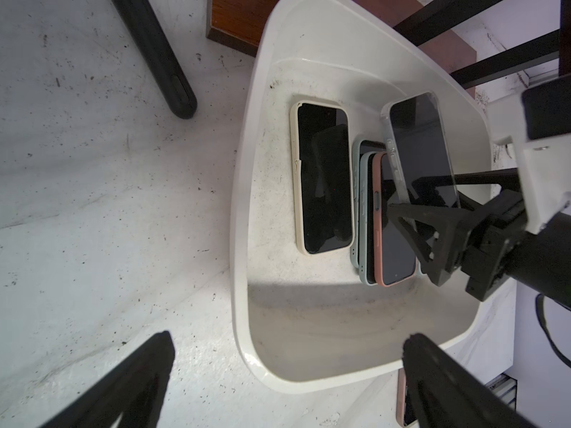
is the spot at 308,237 nearer to camera compared to the pink case at 396,255
Return a boolean.
True

Please verify whether the lens is less than 160 mm from the cream-cased phone at 321,177. Return a boolean.
False

Where along the depth axis is the spot at 558,188, counting from the camera? In mm, please. Digits only.
161

What's the range from the camera to the spot at 136,20? In mm, please. Digits only.
170

What is the distance between the camera and the spot at 126,16? In mm, please. Digits only.
169

If I'm looking through this camera, how far away is the spot at 63,244? In mm, please. Digits only.
165

What distance is the spot at 38,63 from the camera at? In mm, please. Digits only.
157

Say the depth of the spot at 150,81. In mm, please. Digits only.
188

